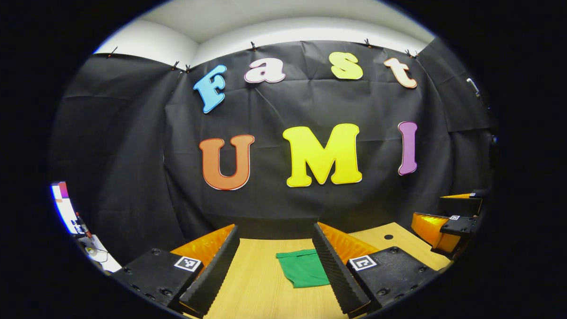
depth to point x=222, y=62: 32.9cm
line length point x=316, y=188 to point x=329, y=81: 26.7cm
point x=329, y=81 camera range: 28.2cm
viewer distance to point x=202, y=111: 34.3cm
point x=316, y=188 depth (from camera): 30.2cm
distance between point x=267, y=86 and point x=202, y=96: 18.6cm
